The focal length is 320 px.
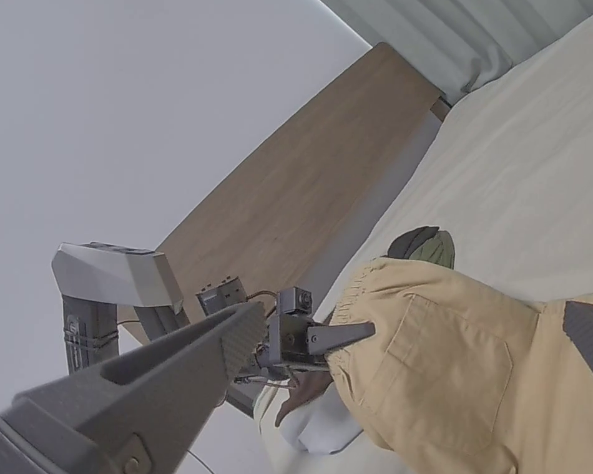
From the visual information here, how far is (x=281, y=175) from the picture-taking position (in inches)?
44.57

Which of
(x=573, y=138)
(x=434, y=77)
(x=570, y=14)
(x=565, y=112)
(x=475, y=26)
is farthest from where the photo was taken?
(x=434, y=77)

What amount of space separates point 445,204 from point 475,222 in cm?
16.7

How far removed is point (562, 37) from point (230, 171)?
1252 mm

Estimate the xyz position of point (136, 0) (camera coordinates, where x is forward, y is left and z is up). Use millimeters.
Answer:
(1144, 758, 904)

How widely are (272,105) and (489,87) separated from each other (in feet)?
2.864

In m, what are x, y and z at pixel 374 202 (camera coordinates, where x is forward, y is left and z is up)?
(1.176, -0.283, 0.122)

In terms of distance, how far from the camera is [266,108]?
3.959 ft

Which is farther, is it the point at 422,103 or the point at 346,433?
the point at 422,103

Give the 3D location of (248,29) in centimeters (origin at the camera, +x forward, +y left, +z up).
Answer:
(122.9, 25.6, 84.5)

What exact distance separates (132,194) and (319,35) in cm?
100.9

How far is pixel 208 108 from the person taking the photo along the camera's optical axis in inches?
45.98

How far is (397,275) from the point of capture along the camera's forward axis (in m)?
0.337

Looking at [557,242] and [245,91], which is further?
[245,91]

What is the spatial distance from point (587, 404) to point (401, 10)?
1.411 metres

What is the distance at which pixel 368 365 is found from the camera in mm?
300

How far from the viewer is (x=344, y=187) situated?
1161 mm

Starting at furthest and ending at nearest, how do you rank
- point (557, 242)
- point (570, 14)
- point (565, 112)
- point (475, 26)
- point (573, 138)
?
point (475, 26) > point (570, 14) > point (565, 112) > point (573, 138) > point (557, 242)

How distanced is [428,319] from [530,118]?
2.025 ft

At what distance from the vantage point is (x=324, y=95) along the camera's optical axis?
3.935 ft

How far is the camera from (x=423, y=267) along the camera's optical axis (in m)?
0.329

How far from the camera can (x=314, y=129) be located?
1174 millimetres

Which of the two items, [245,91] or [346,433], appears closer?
[346,433]
